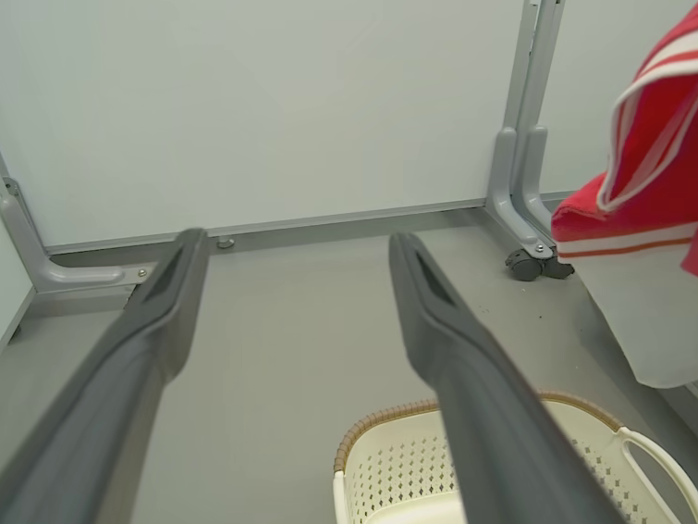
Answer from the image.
Q: farther from camera: the spot at <207, 417> or the spot at <400, 164>?
(A) the spot at <400, 164>
(B) the spot at <207, 417>
A: A
Q: Would you say the spot at <389, 374> lies more than 1000 mm from where the camera is?
(A) No
(B) Yes
A: A
Q: Tell me if the spot at <280, 52> is beyond 1800 mm from the camera.
(A) Yes
(B) No
A: B
Q: the spot at <209, 369> vs the spot at <156, 234>, which is further away
(A) the spot at <209, 369>
(B) the spot at <156, 234>
A: B
Q: depth from camera for the spot at <101, 274>
(A) 1262 mm
(B) 764 mm
A: B
Q: Measure the spot at <209, 369> to the spot at <101, 274>, straight line.
(A) 689 mm
(B) 269 mm
(C) 430 mm
(D) 1103 mm
A: B
